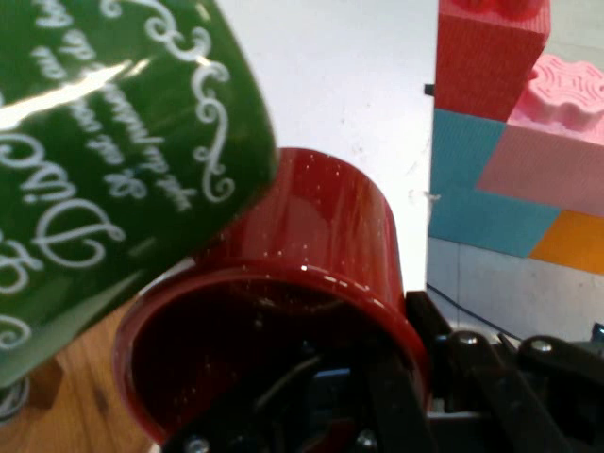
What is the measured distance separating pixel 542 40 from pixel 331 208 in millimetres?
696

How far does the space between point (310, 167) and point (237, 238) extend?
4.3 centimetres

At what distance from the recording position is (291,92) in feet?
1.626

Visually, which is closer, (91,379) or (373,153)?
(91,379)

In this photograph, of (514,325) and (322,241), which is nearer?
(322,241)

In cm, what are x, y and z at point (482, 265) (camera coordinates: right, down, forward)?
(34.3, 7.6, 109.1)

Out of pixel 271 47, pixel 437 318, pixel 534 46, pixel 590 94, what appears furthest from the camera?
pixel 590 94

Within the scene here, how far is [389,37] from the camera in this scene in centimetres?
55.6

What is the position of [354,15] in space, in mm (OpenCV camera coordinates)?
(52, -210, 573)

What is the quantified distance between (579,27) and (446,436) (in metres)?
1.697

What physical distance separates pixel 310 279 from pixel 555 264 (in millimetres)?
1087

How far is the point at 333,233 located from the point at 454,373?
0.149ft

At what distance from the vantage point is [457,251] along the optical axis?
110.8cm

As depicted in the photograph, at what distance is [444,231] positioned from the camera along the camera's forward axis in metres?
1.098

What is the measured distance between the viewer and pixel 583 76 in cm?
87.9

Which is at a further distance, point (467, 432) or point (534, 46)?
point (534, 46)

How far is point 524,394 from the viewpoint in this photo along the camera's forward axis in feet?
0.350

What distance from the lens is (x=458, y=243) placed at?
3.662 feet

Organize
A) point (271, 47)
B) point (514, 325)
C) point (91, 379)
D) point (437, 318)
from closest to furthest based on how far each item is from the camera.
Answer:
point (437, 318)
point (91, 379)
point (271, 47)
point (514, 325)

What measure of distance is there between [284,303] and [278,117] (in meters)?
0.285

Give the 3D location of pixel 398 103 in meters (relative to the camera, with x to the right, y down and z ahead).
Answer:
(0.084, -0.107, 0.498)

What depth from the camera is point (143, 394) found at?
0.166 m

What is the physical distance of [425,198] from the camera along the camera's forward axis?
43.6cm
